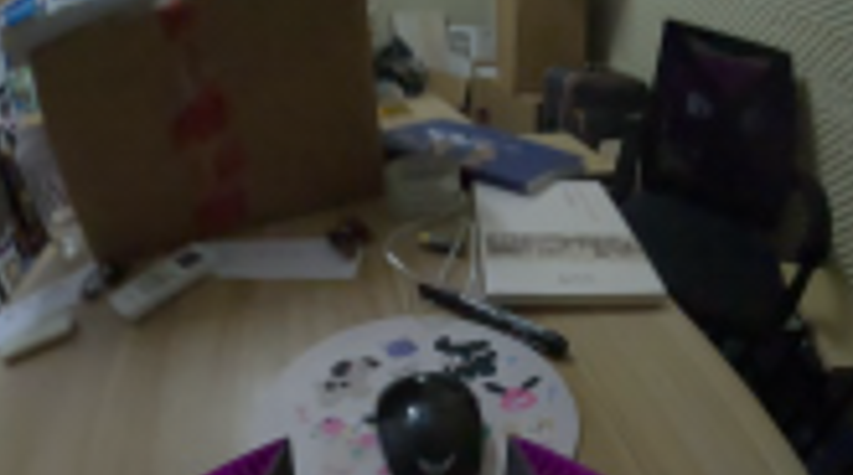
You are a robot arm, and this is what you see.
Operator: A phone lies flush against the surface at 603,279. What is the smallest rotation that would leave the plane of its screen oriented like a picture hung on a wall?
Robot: ~89 deg
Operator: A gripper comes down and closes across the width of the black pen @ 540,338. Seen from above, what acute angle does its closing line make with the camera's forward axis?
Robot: ~38 deg
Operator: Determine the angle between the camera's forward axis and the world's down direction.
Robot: ~59 deg
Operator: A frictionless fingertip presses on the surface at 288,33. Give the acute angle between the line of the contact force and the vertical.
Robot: ~89 deg
